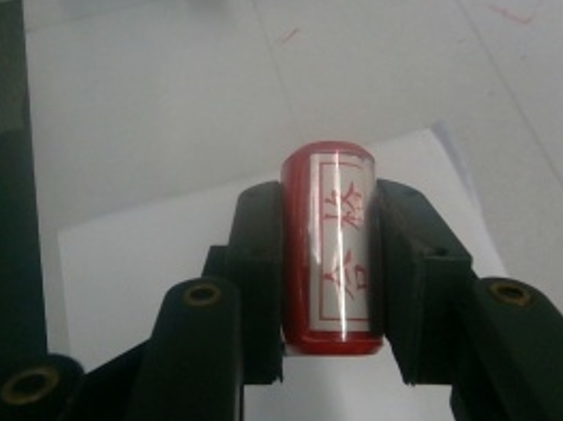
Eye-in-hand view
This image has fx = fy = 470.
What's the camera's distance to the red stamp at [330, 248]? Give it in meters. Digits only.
0.090

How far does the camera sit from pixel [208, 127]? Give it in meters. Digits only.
0.190

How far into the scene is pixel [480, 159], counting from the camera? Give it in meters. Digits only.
0.182

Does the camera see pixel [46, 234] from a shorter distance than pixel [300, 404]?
no

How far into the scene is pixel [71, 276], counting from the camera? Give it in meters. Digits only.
0.169

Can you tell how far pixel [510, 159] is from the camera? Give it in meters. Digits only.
0.181

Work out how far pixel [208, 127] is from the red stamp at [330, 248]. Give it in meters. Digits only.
0.115

